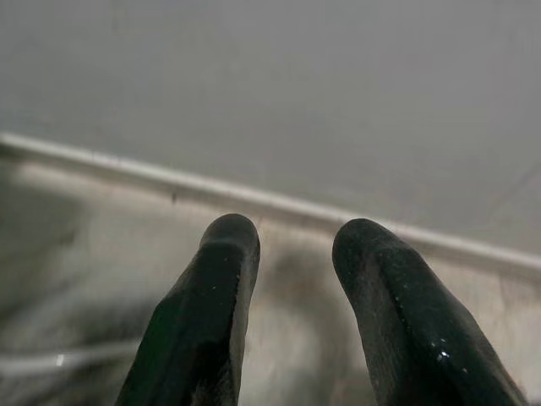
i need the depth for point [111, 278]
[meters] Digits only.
0.791
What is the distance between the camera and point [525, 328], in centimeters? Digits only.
71.5
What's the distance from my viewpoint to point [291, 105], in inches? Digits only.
19.6
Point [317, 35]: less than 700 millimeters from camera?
yep
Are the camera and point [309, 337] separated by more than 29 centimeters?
yep
